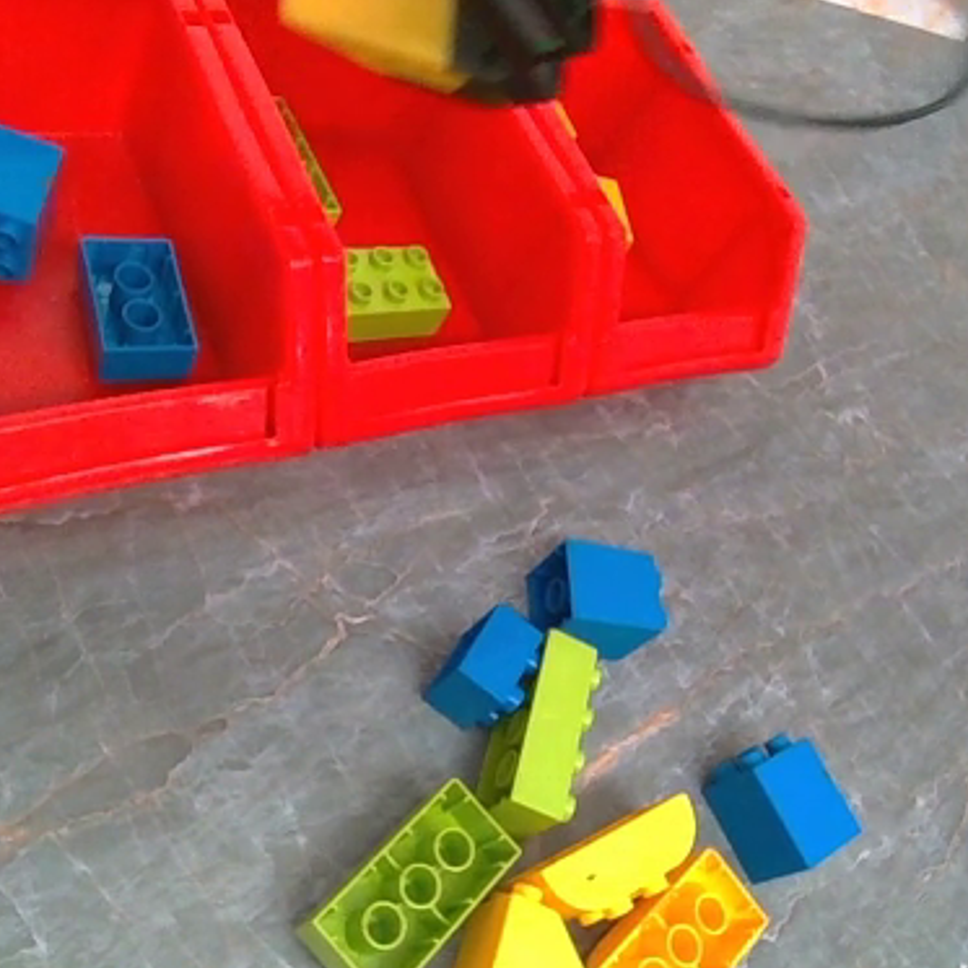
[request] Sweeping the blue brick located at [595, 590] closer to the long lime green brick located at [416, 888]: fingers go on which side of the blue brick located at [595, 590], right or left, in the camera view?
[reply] Right
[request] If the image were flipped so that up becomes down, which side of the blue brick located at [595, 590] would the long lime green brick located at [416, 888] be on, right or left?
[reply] Left
